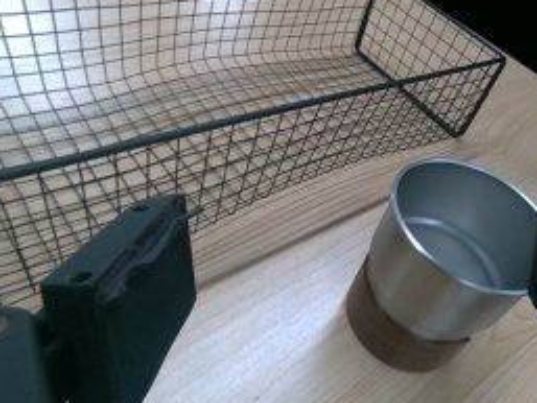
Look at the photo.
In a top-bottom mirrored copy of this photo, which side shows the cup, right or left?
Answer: right
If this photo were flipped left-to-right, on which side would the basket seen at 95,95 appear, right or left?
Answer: right
